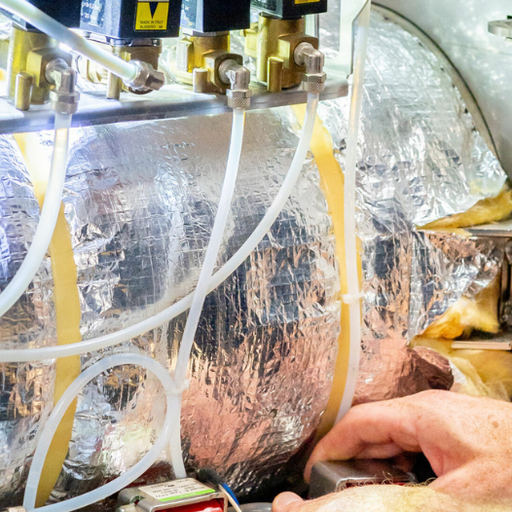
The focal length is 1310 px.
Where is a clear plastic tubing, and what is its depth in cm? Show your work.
Pixel: (204, 274)
Edges: (175, 476), (242, 108)
Span in the image = √((242 - 175)² + (476 - 108)²) = 374 px
Actual span ≈ 29.2 cm
Depth = focal length · actual span / span in the image = 1310 · 29.2 / 374 = 102.3 cm
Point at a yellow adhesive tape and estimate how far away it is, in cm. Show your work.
Pixel: (62, 311)
Edges: (36, 136), (45, 501)
Span in the image = √((45 - 36)² + (501 - 136)²) = 365 px
Actual span ≈ 27.8 cm
Depth = focal length · actual span / span in the image = 1310 · 27.8 / 365 = 99.8 cm
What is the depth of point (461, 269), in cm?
120.6
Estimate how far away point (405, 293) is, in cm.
117.1
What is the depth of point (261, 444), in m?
1.13
